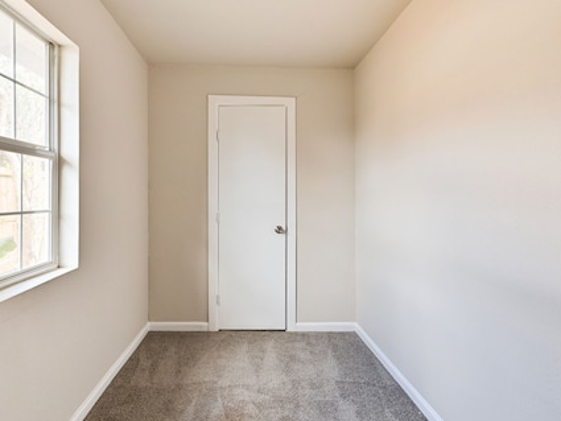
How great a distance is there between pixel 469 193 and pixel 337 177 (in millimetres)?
1789

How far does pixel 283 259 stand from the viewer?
337cm

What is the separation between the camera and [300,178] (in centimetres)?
338

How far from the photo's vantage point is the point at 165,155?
3.32m

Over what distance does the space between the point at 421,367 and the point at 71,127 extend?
239 centimetres

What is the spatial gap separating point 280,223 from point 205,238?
0.72m

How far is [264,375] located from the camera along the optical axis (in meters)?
2.46

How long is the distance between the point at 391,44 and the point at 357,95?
30.1 inches

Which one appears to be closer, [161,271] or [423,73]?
[423,73]

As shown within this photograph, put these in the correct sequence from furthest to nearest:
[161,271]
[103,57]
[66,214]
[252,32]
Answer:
[161,271], [252,32], [103,57], [66,214]

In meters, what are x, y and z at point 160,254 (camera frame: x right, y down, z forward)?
(-1.13, 0.42, 3.31)

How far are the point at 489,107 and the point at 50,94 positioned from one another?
6.90 ft

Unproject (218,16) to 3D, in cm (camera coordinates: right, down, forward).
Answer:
(-42, -131, 247)

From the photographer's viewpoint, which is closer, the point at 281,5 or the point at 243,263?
the point at 281,5

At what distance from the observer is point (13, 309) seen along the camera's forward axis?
1.36m

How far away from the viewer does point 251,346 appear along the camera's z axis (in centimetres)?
297

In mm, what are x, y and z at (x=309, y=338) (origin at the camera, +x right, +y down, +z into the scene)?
(258, 1165, 3179)

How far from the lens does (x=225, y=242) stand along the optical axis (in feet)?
11.0

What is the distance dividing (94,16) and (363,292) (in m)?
2.83

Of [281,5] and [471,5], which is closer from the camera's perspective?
[471,5]

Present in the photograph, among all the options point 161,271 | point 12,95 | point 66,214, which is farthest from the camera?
point 161,271

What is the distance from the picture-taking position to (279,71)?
3.39 metres

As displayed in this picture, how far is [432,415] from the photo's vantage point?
194cm
